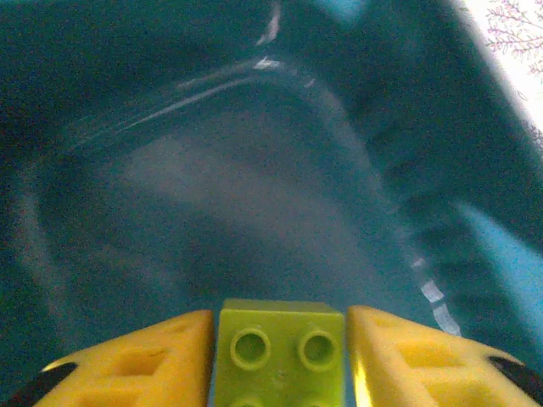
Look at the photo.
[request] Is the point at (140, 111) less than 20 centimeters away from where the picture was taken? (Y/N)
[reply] Y
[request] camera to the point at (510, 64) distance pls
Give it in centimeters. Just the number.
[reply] 19.0
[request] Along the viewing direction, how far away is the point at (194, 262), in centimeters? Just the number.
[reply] 13.0
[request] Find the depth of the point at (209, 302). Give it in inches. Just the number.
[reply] 5.1
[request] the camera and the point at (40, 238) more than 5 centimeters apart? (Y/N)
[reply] Y
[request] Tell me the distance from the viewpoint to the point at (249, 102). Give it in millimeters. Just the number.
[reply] 144
